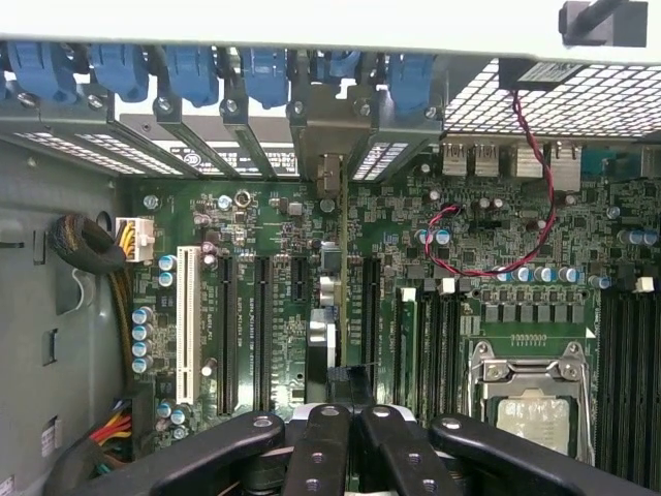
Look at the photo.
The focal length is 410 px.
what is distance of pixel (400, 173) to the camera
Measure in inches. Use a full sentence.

In camera coordinates, pixel (400, 173) has a depth of 9.2 inches.

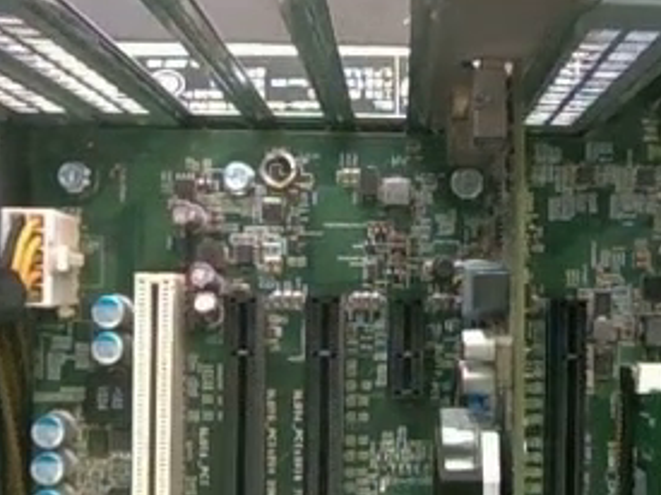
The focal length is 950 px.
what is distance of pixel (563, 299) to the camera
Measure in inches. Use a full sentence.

In camera coordinates, pixel (563, 299) has a depth of 9.3 inches.

